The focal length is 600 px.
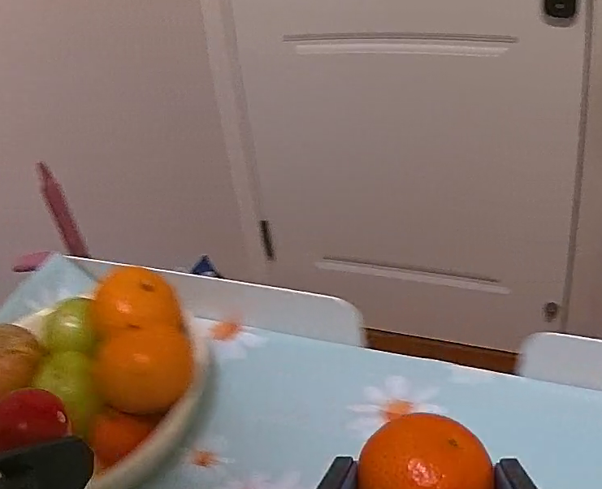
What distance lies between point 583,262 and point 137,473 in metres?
1.14

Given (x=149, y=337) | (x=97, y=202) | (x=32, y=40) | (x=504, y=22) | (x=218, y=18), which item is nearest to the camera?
(x=149, y=337)

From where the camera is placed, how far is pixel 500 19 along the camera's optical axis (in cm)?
103.8

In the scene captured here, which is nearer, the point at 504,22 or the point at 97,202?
the point at 504,22

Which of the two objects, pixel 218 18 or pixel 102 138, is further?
pixel 218 18

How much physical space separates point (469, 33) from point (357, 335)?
88.0 cm

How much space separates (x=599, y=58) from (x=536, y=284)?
54.0cm

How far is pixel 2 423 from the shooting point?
17.2cm

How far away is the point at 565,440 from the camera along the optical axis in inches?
11.60

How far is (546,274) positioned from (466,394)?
40.16 inches

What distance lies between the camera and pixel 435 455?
0.409 ft

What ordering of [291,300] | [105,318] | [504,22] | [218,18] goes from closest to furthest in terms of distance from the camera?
[105,318]
[291,300]
[504,22]
[218,18]

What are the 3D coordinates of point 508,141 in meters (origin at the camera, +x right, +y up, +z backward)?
(0.404, 0.213, -1.151)

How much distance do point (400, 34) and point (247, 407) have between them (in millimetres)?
966

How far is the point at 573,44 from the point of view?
3.254 ft

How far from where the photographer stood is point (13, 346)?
355 millimetres

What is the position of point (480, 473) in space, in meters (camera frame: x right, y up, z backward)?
(0.039, -0.051, -0.123)

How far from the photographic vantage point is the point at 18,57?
0.91m

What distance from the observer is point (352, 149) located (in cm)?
133.0

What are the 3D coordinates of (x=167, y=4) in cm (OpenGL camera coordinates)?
(-29.9, 51.2, -120.6)

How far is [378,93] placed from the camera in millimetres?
1235

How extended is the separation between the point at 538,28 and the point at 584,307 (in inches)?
24.99

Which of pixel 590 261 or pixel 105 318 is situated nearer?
pixel 105 318
